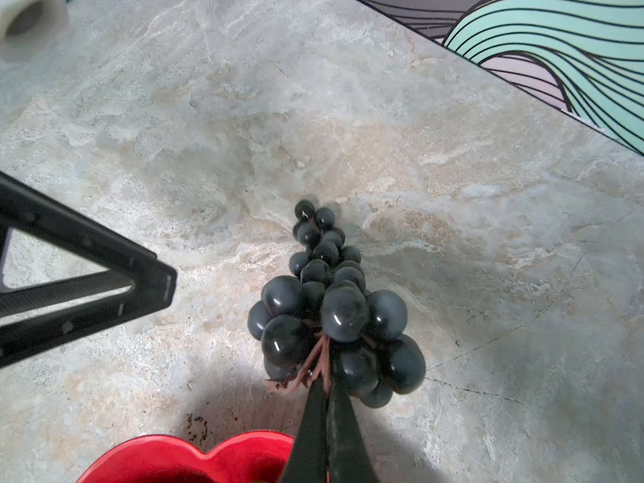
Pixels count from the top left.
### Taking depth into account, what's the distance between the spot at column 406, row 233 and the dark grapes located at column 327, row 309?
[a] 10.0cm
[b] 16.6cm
b

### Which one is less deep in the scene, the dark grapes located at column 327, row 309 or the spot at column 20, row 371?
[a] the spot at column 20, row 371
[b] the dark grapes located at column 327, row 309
b

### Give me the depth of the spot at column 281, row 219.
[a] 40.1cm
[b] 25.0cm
b

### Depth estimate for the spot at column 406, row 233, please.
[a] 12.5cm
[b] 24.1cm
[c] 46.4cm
b

